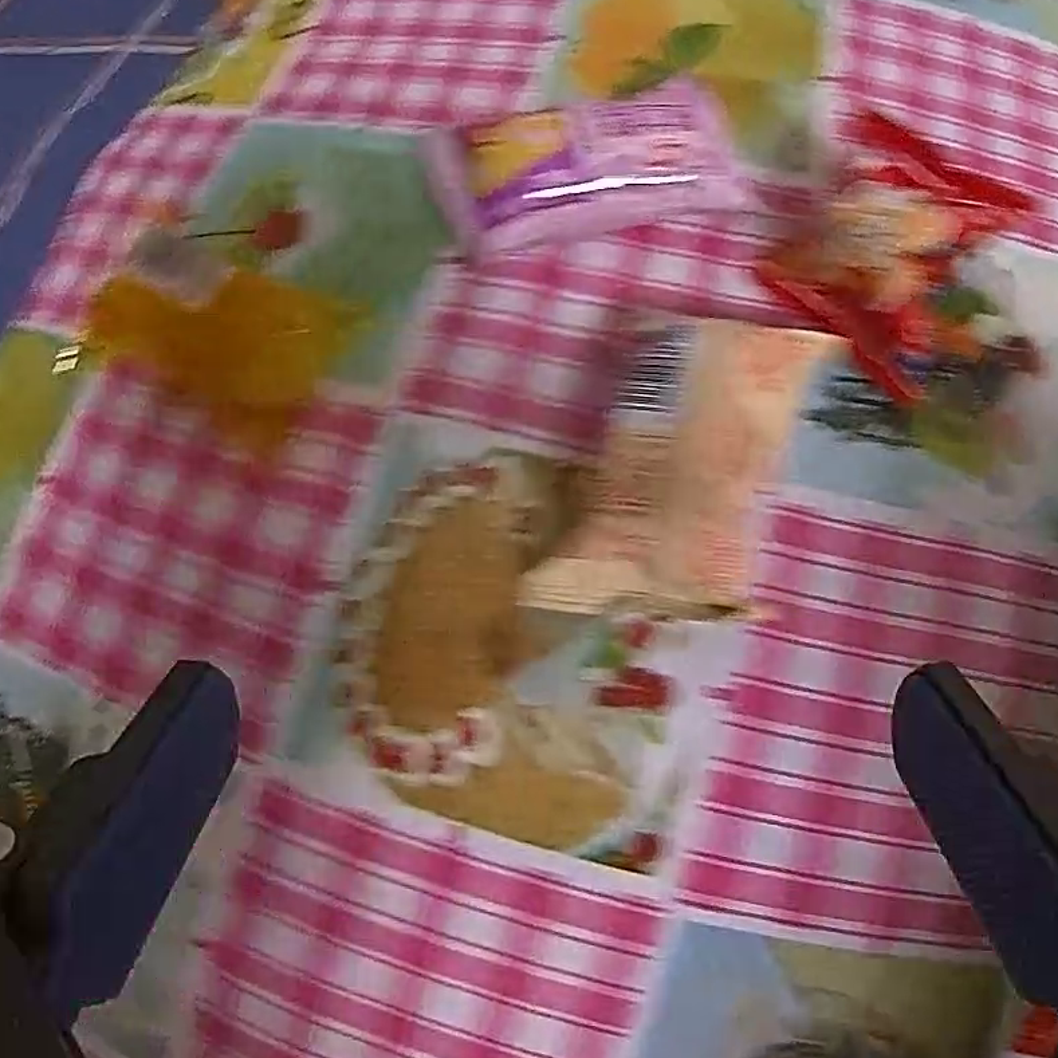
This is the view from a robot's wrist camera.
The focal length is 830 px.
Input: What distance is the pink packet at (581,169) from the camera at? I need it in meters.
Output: Close to 0.259 meters.
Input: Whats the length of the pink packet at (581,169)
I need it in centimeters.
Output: I'd say 10.3 centimeters.
